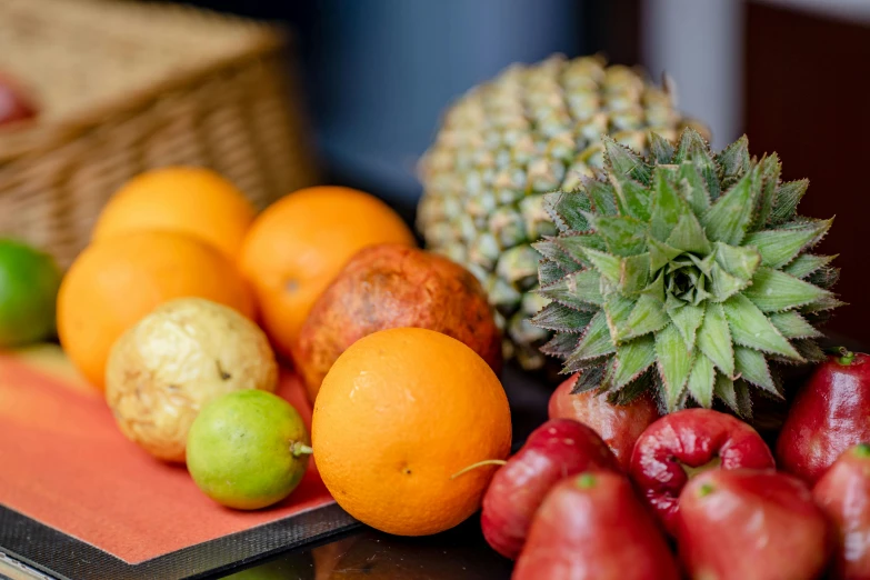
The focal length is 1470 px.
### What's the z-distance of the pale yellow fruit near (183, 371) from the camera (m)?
0.602 meters

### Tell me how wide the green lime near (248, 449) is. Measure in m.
0.045 meters

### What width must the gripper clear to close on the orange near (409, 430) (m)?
0.074 meters

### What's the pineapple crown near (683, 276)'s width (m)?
0.106 meters

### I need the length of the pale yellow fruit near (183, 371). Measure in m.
0.069 meters

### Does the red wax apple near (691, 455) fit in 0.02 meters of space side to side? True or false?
false

